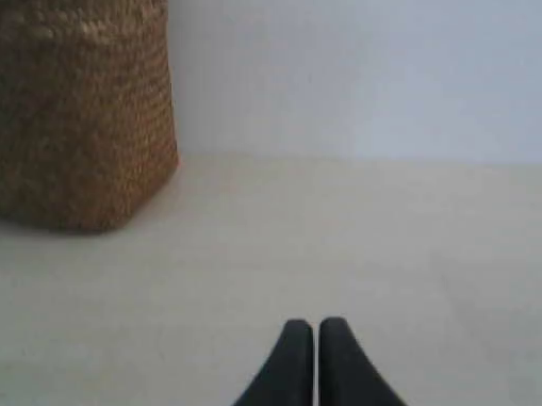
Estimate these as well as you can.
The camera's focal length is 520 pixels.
The forward offset of the basket at (x=78, y=99) from the gripper's fingertips along the gripper's pointing direction is 33cm.
Measured sideways from the fingers, the position of the basket at (x=78, y=99) is 19cm left.
The gripper-frame vertical offset from the gripper line to the basket at (x=78, y=99) comes out to 1cm up.
